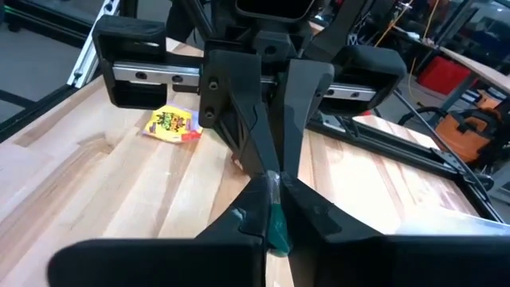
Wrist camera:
Width of the yellow candy packet greater than 3.7 centimetres? Yes or no?
Answer: Yes
What is the depth value of the yellow candy packet? (in centimetres) A rough figure will do. Spell it out.
Answer: Thirty-eight centimetres
